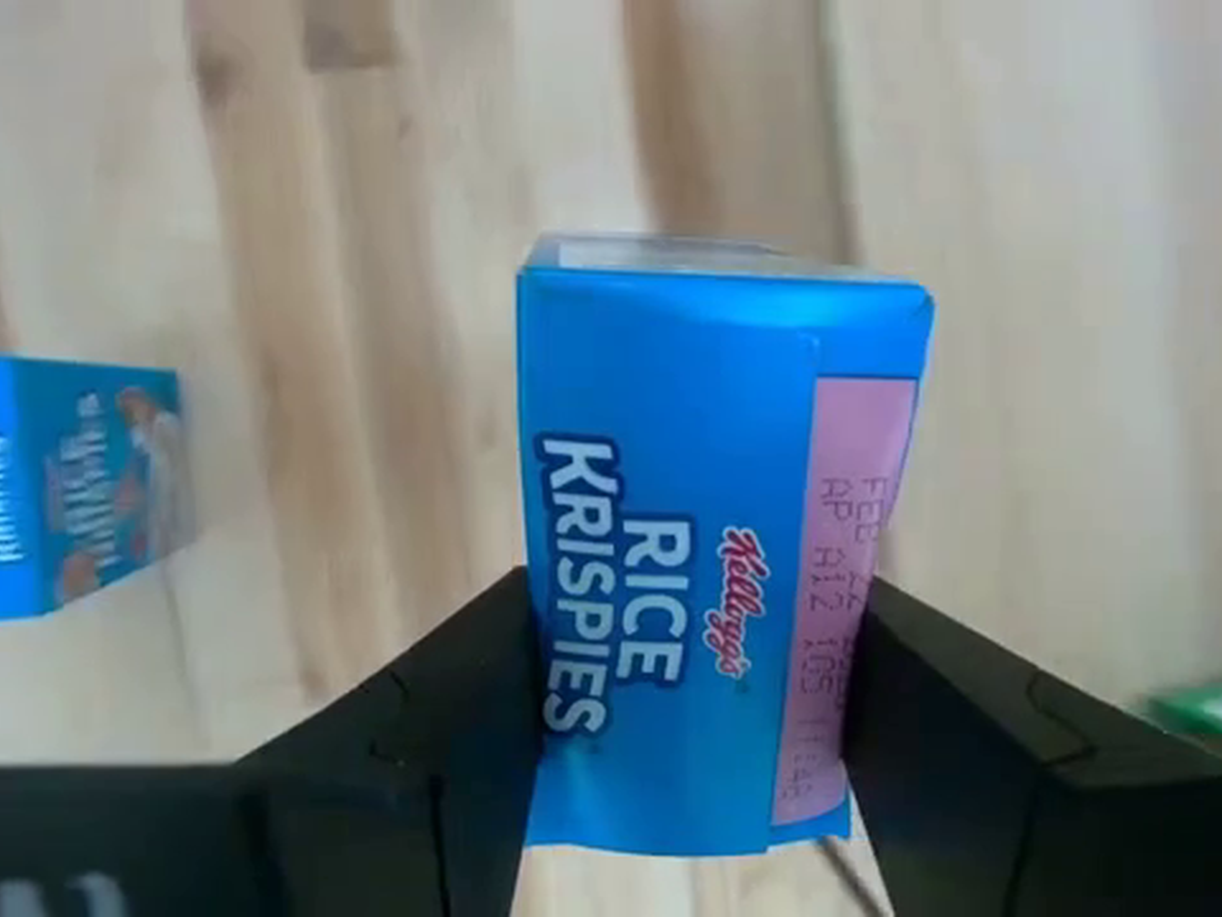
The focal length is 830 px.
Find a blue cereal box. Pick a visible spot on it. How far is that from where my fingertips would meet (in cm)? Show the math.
Where the fingertips would meet: at (683, 605), depth ≈ 10.9 cm
Blue cereal box: at (14, 454), depth ≈ 21.9 cm
Forward = object depth - fingertip depth = 21.9 - 10.9 = 11.0 cm
Right of the fingertips ≈ -16.9 cm
Down from the fingertips ≈ -2.1 cm
Straight-line distance = sqrt(forward^2 + right^2 + down^2) = sqrt(11.0^2 + (-16.9)^2 + (-2.1)^2) = 20.3 cm
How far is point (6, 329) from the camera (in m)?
0.326
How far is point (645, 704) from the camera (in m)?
0.093
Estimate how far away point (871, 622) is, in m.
0.088
